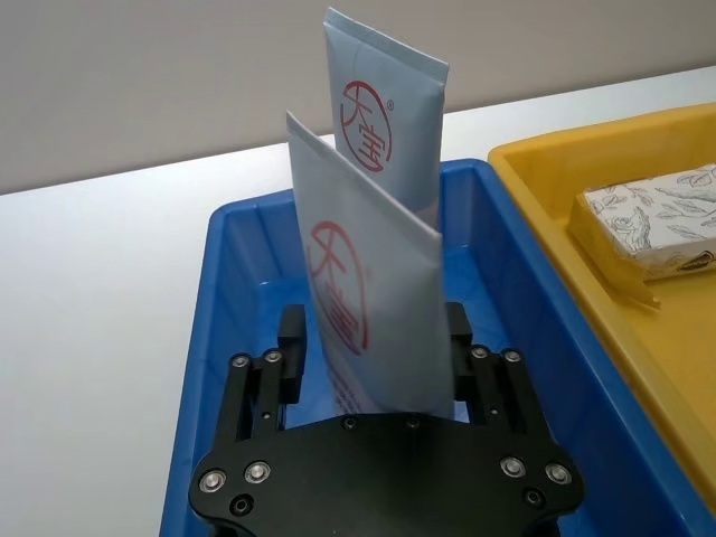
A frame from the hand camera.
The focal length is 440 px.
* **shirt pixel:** no shirt visible
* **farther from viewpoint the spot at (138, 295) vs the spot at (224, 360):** the spot at (138, 295)
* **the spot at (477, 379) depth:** 5.7in
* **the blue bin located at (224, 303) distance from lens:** 10.1in
